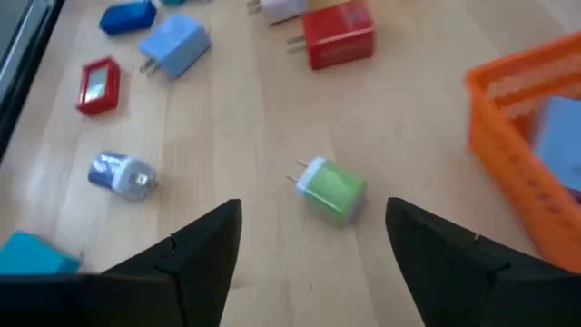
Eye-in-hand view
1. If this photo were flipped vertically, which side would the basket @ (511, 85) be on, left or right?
Right.
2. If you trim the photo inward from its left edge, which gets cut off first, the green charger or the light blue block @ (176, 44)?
The light blue block.
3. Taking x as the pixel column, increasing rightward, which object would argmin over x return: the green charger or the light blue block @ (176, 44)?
The light blue block.
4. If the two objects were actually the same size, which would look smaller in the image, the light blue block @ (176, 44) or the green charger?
The light blue block.
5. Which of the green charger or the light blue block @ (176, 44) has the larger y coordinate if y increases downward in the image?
The green charger.
